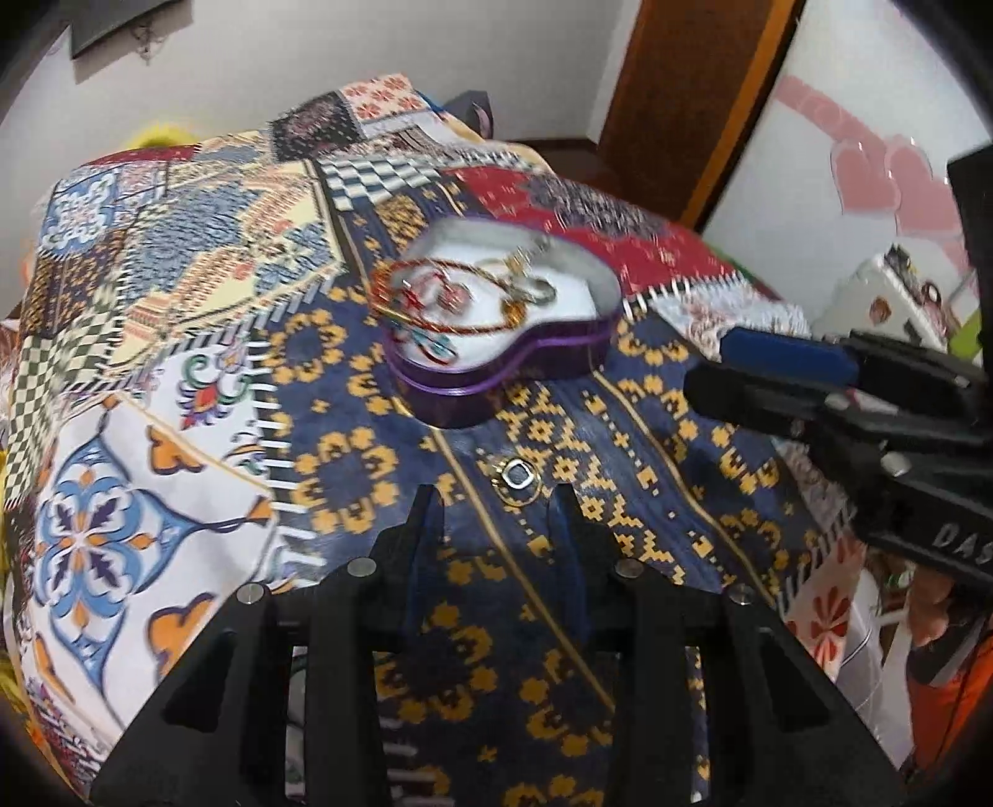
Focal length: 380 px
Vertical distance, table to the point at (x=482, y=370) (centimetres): 2.8
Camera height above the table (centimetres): 12.9
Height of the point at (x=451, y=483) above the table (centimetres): 0.0
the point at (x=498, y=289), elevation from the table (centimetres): 1.6
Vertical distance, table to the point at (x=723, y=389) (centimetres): 4.9
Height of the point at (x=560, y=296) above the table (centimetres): 1.6
